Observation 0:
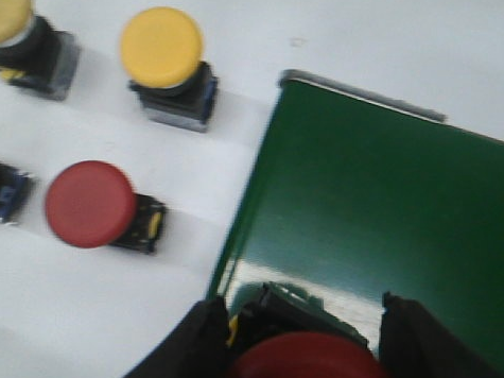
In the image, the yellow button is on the left.
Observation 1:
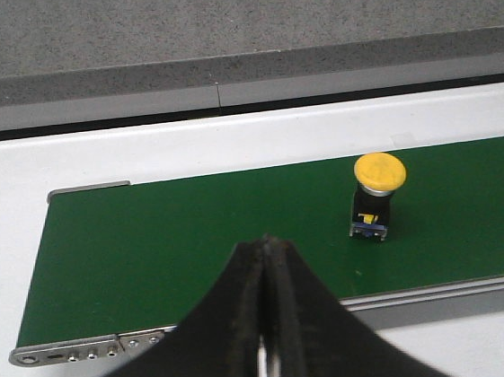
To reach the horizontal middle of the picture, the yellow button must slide left.
